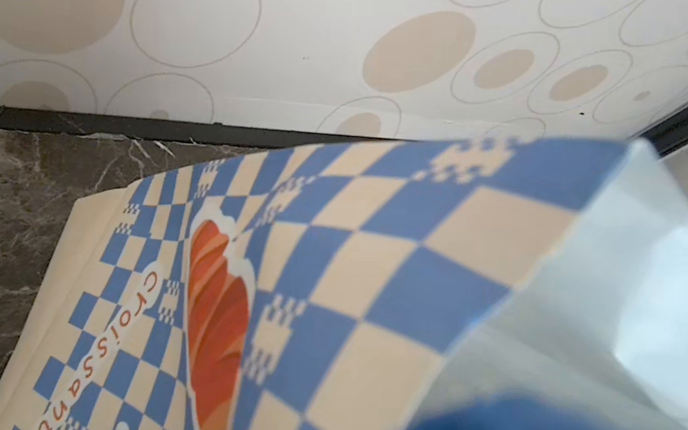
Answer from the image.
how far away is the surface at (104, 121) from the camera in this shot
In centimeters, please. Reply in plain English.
The z-distance from the camera to the surface at (104, 121) is 43.4 cm.

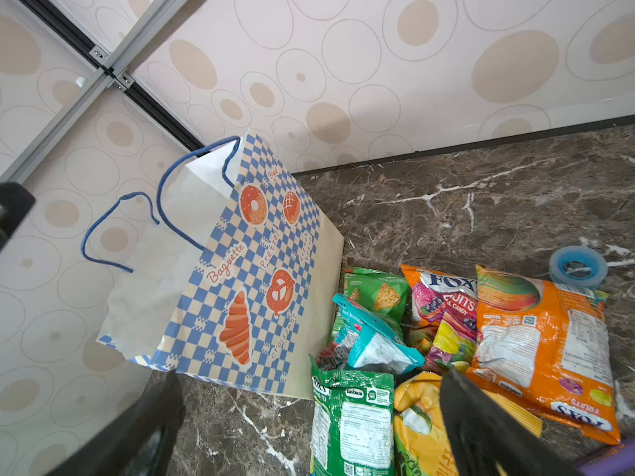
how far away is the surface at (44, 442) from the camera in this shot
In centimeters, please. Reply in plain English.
The z-distance from the camera to the surface at (44, 442) is 56.1 cm.

